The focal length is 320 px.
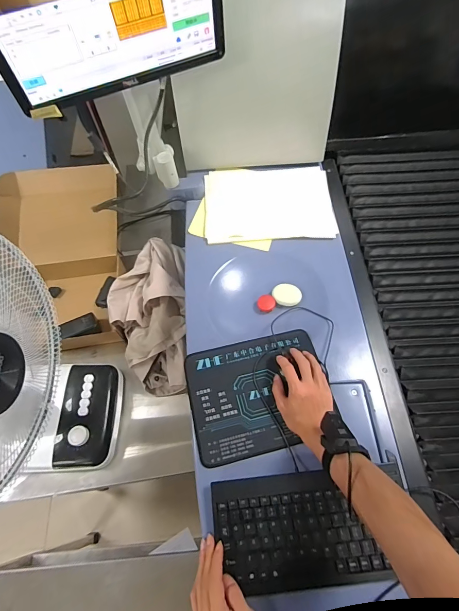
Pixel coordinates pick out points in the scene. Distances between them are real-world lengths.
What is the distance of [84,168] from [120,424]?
0.797 m

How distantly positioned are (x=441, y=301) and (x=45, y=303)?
85.4 centimetres

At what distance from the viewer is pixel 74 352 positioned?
3.110ft

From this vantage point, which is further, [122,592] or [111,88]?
[122,592]

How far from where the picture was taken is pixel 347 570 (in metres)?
0.457

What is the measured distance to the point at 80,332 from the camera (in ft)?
2.897

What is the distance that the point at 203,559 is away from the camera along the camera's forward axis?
18.56 inches

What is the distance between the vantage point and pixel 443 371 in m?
0.627

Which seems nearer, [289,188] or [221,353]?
[221,353]

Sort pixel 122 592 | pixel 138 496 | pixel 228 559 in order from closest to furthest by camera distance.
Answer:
pixel 228 559 → pixel 122 592 → pixel 138 496

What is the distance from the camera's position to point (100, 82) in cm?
56.2

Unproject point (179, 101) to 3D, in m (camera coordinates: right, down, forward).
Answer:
(-0.115, -0.469, 0.751)

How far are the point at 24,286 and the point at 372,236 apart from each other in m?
0.778

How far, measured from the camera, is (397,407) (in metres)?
0.588

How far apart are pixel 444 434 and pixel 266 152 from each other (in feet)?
2.468

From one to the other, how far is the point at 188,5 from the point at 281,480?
0.779 meters

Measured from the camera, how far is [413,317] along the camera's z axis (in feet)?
2.225

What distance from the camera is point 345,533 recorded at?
477 mm

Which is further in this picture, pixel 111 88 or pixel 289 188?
pixel 289 188

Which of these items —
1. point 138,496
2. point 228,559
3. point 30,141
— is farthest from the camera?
point 138,496

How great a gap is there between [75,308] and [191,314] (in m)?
0.520

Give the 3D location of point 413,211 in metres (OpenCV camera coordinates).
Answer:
(0.456, -0.233, 0.811)

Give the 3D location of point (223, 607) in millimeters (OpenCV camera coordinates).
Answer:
(-8, 396, 420)
